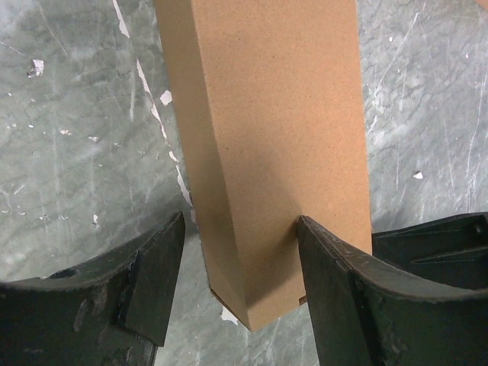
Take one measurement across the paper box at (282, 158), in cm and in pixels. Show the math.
Physical size ≈ 10.0 cm
Edges: (186, 167), (366, 152)
Size in pixels = √((366 − 186)² + (167 − 152)²) = 181 px
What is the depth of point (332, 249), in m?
0.102
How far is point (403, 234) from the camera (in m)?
0.208
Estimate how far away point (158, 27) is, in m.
0.152
